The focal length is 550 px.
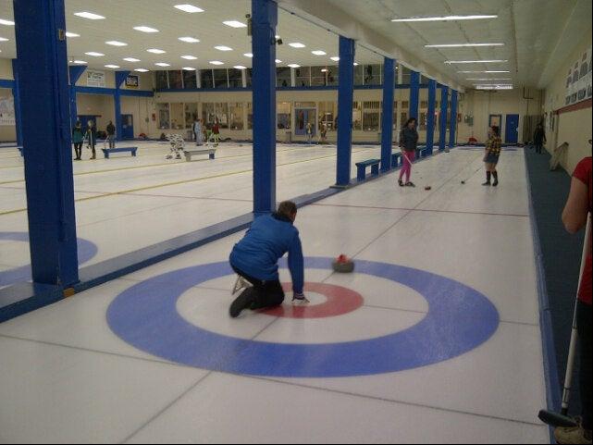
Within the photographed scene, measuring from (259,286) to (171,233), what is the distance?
3.87 meters

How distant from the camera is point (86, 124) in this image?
144ft

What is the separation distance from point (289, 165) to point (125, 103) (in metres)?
28.5

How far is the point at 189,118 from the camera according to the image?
45781 millimetres

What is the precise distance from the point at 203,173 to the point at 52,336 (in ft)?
45.5

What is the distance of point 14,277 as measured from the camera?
20.0ft

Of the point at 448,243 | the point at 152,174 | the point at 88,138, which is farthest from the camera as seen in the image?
the point at 88,138

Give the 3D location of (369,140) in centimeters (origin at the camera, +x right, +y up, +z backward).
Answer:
(559, 629, -4203)

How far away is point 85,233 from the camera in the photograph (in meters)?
8.43

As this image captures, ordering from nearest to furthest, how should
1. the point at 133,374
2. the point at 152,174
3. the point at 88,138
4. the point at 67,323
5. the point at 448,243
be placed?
the point at 133,374, the point at 67,323, the point at 448,243, the point at 152,174, the point at 88,138

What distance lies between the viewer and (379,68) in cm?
4003

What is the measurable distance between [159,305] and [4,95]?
36.9m

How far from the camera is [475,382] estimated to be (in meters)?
3.71

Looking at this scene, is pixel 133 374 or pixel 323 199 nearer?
pixel 133 374

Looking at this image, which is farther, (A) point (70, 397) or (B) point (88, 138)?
(B) point (88, 138)

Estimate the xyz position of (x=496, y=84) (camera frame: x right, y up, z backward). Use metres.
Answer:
(13.98, 9.64, -38.47)

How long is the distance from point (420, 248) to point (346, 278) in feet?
6.38

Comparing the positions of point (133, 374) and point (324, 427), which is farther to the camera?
point (133, 374)

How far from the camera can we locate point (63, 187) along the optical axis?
542 cm

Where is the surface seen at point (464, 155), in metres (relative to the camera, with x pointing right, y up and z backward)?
(8.74, 3.46, -28.53)

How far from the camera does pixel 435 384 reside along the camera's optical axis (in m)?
3.68

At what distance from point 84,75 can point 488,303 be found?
37733 mm

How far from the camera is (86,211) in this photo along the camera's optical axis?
10.4 m
